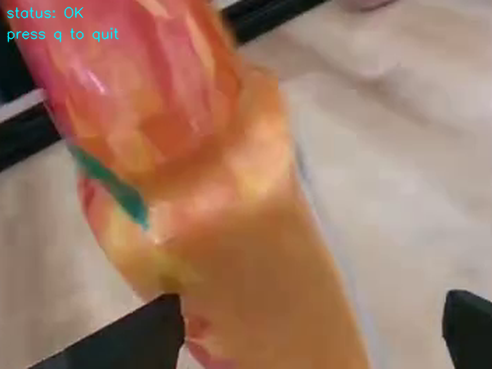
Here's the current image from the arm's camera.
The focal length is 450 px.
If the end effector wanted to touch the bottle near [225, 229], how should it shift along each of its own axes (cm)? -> 2 centimetres left, 2 centimetres up and 0 centimetres forward
